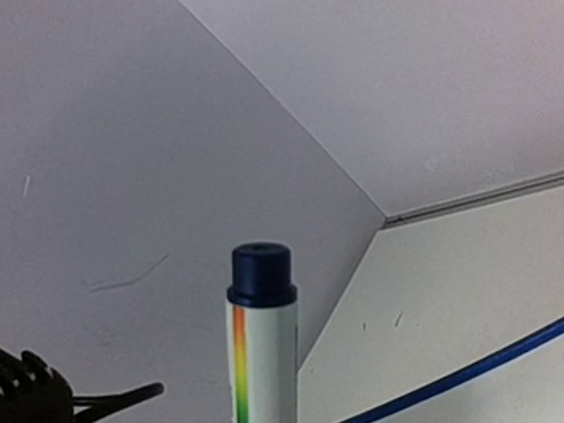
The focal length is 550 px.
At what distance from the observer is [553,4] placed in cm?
51.9

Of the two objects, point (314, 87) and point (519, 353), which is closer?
point (519, 353)

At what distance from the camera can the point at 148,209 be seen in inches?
28.89

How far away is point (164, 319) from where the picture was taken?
2.339ft

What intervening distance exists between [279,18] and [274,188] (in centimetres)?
25.8

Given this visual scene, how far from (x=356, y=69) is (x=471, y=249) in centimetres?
29.0

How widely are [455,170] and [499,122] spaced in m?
0.123

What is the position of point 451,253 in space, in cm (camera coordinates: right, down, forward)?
(22.7, 5.6, 71.7)

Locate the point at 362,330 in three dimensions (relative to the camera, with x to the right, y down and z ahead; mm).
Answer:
(111, 162, 736)

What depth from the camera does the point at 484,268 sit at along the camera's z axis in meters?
0.639

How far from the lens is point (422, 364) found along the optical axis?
60.0 centimetres

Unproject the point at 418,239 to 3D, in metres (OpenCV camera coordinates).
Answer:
(0.203, 0.041, 0.803)

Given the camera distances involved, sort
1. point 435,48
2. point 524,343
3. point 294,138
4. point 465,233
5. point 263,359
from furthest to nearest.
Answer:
point 294,138 > point 465,233 > point 435,48 > point 524,343 > point 263,359

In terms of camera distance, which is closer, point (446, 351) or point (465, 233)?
point (446, 351)

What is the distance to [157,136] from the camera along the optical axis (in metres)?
0.764

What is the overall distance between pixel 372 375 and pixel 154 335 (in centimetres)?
28.5

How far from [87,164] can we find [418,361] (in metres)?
0.486

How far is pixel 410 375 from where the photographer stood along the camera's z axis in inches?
23.61

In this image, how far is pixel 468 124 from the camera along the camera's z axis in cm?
71.0

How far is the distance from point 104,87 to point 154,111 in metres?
0.080

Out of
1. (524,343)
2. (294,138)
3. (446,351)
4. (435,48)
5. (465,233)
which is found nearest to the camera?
(524,343)

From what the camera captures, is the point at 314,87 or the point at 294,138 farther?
the point at 294,138

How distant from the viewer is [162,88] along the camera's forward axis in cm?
78.2
